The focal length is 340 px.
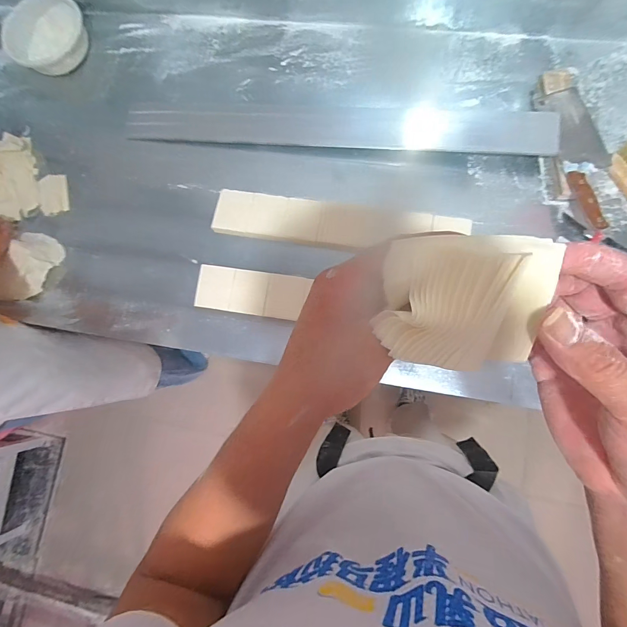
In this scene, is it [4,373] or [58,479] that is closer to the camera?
[4,373]

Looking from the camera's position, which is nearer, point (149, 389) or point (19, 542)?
point (149, 389)

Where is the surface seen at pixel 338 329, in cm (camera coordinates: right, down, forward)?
(1.5, 1.0, 20.2)

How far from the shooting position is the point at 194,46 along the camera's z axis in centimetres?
86.9

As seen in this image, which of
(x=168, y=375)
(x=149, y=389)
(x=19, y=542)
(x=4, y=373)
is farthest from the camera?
(x=19, y=542)

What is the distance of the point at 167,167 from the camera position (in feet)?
2.580

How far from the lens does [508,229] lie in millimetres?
691

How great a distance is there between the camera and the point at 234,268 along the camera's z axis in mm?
735

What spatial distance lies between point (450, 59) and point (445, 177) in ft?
0.933

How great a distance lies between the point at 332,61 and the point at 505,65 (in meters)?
0.390

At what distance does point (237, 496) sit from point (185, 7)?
1110 millimetres

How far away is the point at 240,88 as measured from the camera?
81.8 cm

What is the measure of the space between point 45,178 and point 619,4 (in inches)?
50.71

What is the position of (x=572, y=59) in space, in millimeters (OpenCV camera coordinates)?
(568, -555, 722)

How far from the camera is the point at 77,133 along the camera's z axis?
34.67 inches

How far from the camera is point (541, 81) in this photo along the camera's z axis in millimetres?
701

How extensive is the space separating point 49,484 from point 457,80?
7.112 ft

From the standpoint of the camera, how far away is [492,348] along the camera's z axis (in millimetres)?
200

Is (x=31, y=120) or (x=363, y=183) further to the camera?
(x=31, y=120)

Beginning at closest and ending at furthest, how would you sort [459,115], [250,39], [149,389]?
[459,115] < [250,39] < [149,389]

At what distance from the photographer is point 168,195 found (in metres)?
0.791

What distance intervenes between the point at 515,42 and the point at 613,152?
329mm

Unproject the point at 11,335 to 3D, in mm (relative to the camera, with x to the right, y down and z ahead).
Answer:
(-599, 44, 698)
